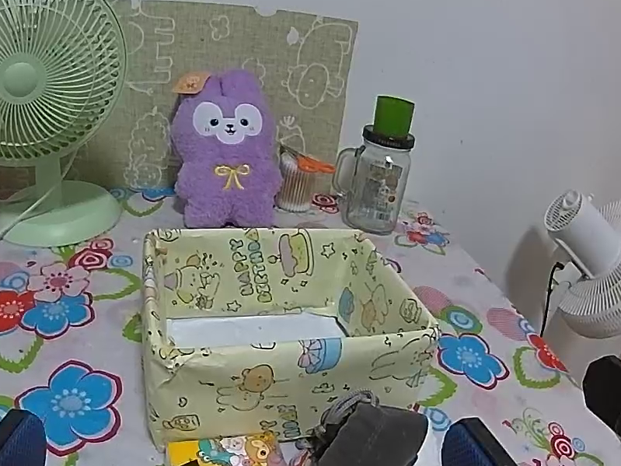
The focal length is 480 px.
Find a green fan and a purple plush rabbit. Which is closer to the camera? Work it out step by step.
Green fan: at (26, 61), depth ≈ 39.2 cm
Purple plush rabbit: at (220, 127), depth ≈ 59.4 cm
Comparison: 39.2 < 59.4
Closer to the camera: green fan
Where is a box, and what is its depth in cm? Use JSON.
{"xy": [216, 391], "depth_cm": 28.8}
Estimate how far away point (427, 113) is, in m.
0.713
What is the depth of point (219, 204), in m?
0.599
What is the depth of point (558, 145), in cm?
76.9
